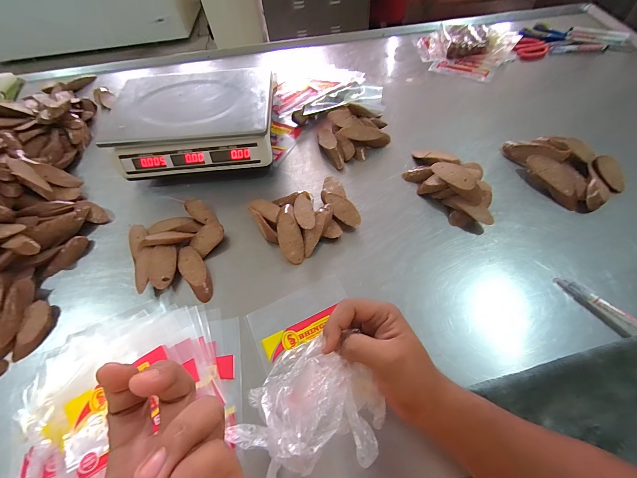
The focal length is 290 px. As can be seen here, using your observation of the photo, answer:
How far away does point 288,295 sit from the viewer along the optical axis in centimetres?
46.7

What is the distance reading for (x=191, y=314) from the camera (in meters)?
0.449

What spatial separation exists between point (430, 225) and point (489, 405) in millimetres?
293

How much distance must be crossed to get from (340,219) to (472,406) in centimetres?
32.3

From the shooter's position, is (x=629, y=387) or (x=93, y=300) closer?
(x=629, y=387)

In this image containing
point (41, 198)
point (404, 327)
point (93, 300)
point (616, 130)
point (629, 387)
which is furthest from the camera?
point (616, 130)

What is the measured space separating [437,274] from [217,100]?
1.771ft

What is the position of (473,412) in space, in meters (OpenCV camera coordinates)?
(0.143, 0.159, 0.270)

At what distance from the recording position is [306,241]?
1.632 feet

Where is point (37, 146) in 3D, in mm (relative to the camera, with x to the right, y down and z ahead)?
(-636, -209, 664)

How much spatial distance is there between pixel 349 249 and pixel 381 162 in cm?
22.8

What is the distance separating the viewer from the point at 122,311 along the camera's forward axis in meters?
0.471

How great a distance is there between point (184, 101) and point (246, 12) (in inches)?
65.53

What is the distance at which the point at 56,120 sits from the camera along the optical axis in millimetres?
705

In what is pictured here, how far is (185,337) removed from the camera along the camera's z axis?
43.1cm

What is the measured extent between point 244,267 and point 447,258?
1.108 feet

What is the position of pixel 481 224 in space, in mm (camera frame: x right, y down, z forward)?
(280, -24, 502)

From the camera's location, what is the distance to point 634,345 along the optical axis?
37.5 cm

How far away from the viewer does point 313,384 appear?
27.5cm

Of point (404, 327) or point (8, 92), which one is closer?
point (404, 327)

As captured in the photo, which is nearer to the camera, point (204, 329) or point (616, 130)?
point (204, 329)

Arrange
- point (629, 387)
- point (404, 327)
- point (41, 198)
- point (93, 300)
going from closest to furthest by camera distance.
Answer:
point (404, 327), point (629, 387), point (93, 300), point (41, 198)

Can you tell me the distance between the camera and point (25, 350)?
0.451 m
